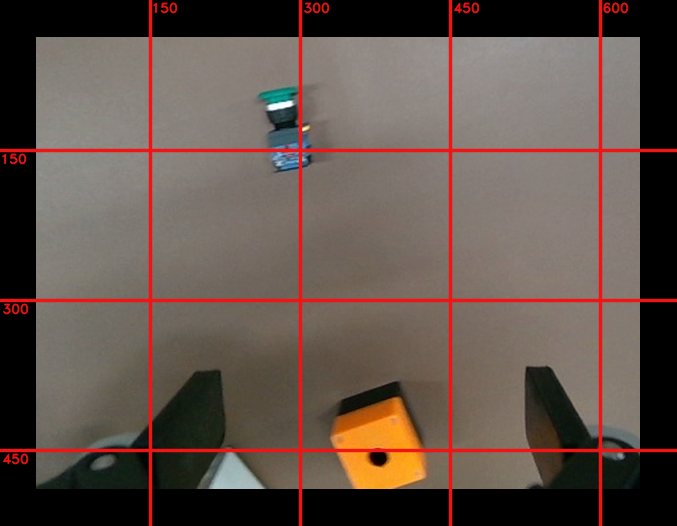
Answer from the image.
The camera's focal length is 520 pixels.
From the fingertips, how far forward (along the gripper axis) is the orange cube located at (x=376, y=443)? about 12.7 inches
